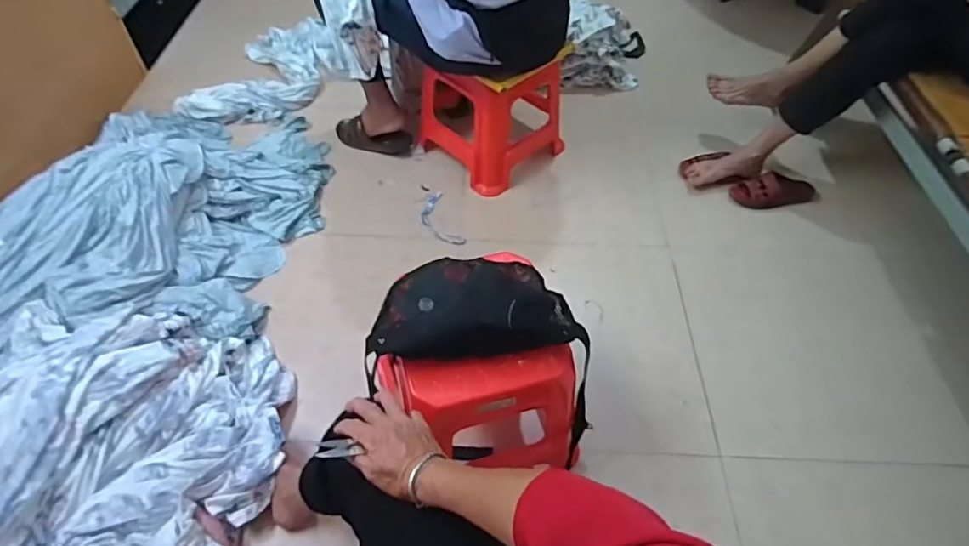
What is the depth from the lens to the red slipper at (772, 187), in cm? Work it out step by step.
Edges: (730, 197), (810, 184)
True size across the line of sight ~ 21.8 cm
Apparent size = sqrt((810 - 730)**2 + (197 - 184)**2) = 81 px
Focal length ~ 540 px
Depth = focal length * true size / apparent size = 540 * 21.8 / 81 = 145.3 cm
